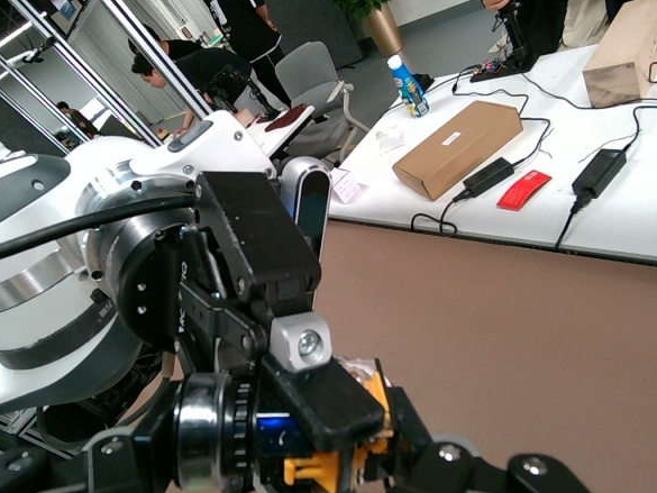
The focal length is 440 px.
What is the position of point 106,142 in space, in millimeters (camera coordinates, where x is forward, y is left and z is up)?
(261, 136, 64)

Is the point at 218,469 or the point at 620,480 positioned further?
the point at 620,480

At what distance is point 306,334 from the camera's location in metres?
0.139

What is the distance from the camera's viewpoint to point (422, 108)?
1.404 metres

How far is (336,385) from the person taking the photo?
5.32 inches

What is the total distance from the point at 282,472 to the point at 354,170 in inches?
52.64

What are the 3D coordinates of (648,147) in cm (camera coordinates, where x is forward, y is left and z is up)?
(83.1, -60.8, 18.8)

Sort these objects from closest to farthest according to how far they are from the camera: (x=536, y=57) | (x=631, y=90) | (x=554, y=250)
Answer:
(x=554, y=250), (x=631, y=90), (x=536, y=57)

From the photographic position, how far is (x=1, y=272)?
0.216 metres

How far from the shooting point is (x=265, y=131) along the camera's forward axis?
2334 millimetres

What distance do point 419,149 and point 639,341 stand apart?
70.0 centimetres

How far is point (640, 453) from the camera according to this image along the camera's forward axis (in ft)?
1.721

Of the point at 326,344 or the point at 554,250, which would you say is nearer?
the point at 326,344

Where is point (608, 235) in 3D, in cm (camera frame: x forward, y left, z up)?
(74.9, -47.9, 1.9)

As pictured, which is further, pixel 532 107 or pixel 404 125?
pixel 404 125

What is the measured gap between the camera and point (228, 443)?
0.127 meters

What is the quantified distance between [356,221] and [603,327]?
69.2 centimetres

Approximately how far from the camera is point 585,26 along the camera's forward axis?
53.59 inches

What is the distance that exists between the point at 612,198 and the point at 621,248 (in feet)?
0.412

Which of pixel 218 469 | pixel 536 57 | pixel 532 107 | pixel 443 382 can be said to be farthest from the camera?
pixel 536 57

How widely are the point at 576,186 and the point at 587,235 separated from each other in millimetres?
117

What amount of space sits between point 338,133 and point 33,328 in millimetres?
2453

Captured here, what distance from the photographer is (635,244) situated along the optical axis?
0.710 meters
